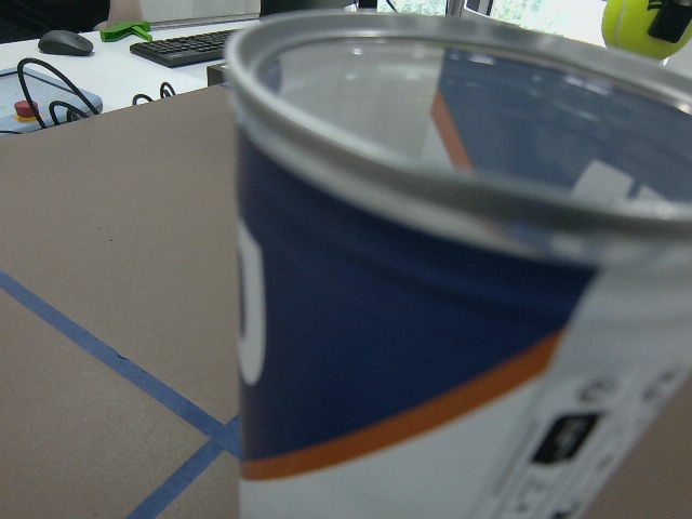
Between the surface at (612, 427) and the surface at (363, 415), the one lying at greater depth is the surface at (612, 427).
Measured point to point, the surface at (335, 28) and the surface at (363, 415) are 19.3 centimeters apart.
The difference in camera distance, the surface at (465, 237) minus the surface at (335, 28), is -12.2 centimeters.
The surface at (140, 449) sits 24.5 centimeters from the camera.
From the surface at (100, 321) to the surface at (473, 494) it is 26.3 centimeters.
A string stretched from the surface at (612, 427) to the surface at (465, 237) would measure 8.8 centimeters.
